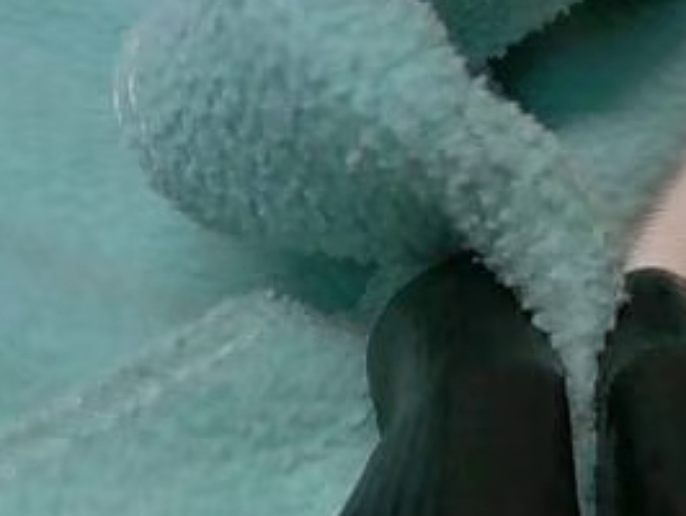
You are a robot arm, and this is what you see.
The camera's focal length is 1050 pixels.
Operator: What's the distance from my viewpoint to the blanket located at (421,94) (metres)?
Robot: Maybe 0.081 metres.
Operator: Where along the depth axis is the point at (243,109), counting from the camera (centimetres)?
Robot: 8.6 centimetres, roughly.
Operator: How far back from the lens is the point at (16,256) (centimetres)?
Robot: It's 11.3 centimetres away.
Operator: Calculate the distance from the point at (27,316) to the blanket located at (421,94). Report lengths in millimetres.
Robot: About 50 millimetres, straight-line.
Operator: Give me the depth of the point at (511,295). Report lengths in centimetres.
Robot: It's 8.2 centimetres away.
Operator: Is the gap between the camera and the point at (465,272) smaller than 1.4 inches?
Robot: No
